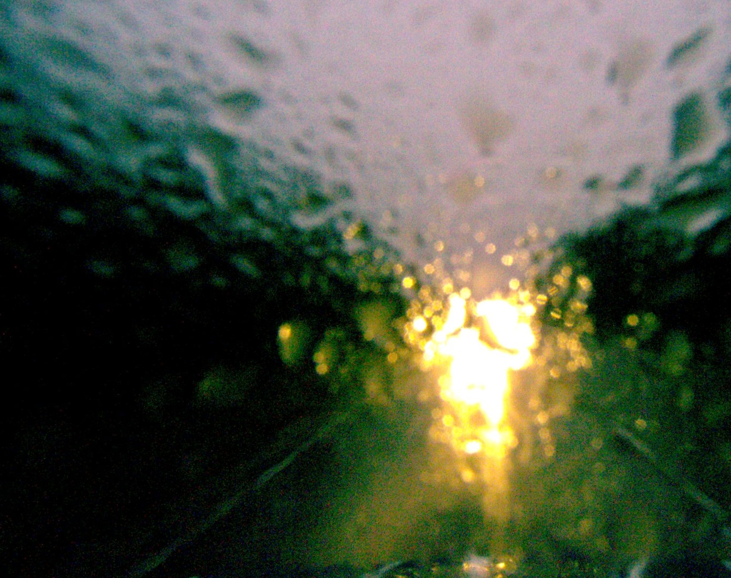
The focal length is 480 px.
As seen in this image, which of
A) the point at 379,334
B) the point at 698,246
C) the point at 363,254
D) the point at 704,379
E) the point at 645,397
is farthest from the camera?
the point at 363,254

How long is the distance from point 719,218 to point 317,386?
64.9ft

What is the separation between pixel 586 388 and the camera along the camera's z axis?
9.19 meters

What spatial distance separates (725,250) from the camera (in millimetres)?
21377

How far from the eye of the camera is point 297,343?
21132mm

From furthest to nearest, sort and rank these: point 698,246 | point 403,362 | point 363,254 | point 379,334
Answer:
point 363,254 > point 379,334 > point 698,246 > point 403,362

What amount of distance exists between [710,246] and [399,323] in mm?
24159

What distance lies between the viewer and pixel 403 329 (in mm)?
41030

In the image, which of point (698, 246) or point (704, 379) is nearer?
point (704, 379)

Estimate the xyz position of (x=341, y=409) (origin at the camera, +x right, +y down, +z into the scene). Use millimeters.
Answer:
(-430, 2221, 9146)

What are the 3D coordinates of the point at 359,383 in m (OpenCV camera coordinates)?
(-0.13, 2.29, 11.96)

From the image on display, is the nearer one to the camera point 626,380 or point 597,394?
point 597,394

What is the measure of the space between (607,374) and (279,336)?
1121 cm

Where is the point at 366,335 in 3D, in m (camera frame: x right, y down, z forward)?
(0.08, 2.78, 29.61)

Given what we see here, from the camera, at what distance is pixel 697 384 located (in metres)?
8.69

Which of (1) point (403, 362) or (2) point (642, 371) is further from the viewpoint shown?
(1) point (403, 362)

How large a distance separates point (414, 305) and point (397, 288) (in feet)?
15.6

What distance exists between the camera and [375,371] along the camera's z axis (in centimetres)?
1391

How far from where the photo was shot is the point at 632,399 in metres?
7.87

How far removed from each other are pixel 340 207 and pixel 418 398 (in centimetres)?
4300

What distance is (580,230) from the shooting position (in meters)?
61.7

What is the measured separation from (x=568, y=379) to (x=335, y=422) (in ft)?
19.3

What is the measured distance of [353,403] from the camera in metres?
9.65
